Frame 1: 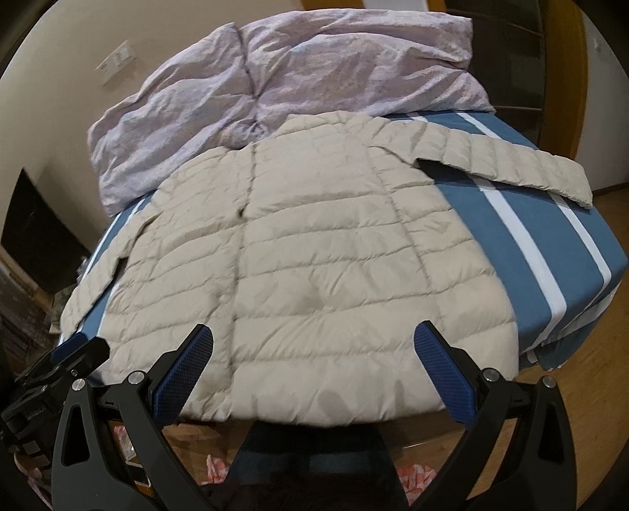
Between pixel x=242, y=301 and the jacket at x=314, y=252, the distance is 3.4 inches.
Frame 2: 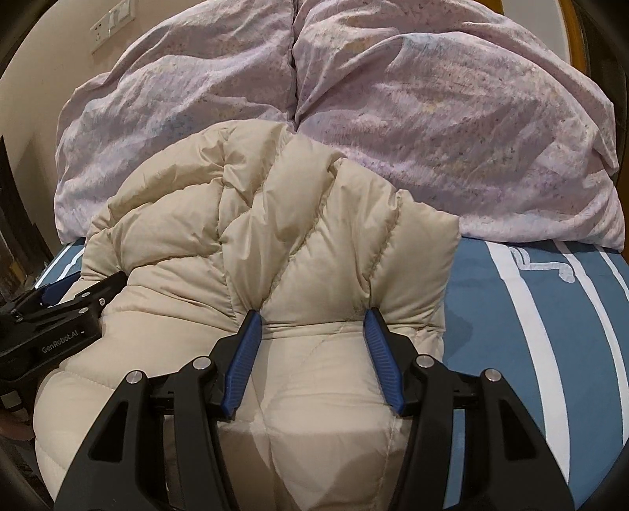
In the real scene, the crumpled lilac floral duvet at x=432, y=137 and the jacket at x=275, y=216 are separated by 7.0 inches, point to point.
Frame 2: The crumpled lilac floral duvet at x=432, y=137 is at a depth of 7.4 inches.
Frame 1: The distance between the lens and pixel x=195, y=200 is 15.6 inches.
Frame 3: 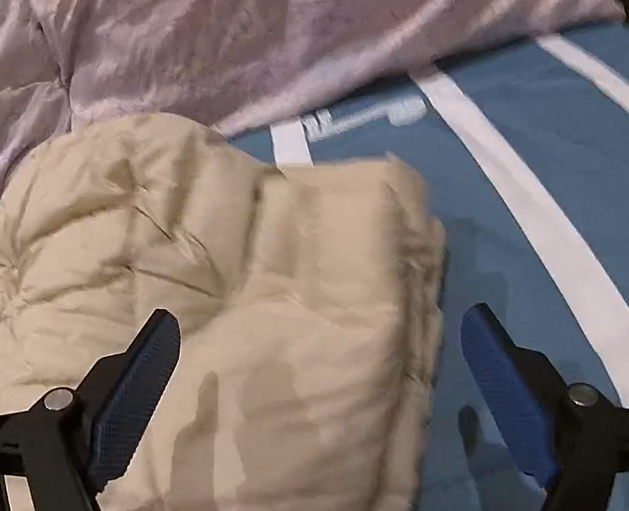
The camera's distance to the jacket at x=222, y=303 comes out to 6.6 inches.
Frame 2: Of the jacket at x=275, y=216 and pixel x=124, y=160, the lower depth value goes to the jacket at x=275, y=216.
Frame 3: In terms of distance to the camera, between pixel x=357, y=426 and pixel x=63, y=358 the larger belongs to pixel x=63, y=358.
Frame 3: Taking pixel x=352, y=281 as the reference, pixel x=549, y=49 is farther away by 5.7 inches.
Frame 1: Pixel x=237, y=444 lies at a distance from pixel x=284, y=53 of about 52.7 inches.
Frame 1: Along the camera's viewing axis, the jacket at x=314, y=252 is 9.6 inches out.
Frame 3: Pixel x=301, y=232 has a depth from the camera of 6.8 inches.
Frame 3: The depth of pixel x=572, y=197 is 8.0 inches.
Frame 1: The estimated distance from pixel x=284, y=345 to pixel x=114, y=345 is 11.0 inches.
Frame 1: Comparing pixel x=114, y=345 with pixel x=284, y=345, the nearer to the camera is pixel x=284, y=345.
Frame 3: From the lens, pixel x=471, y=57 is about 12.7 inches away.
